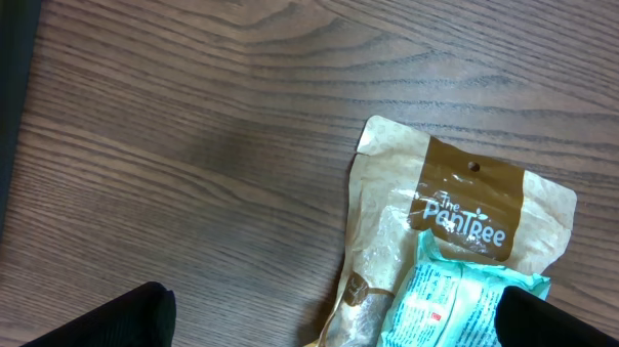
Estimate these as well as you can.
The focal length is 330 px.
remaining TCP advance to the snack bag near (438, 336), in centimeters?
6.7 centimeters
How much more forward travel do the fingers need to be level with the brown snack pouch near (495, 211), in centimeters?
11.1 centimeters
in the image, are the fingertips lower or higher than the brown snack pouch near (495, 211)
lower
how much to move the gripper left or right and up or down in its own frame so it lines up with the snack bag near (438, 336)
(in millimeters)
66 millimeters to the right; 96 millimeters down
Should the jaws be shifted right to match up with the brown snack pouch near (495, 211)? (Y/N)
Y
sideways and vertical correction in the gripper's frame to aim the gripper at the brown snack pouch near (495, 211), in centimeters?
10.6 centimeters to the right; 3.5 centimeters down
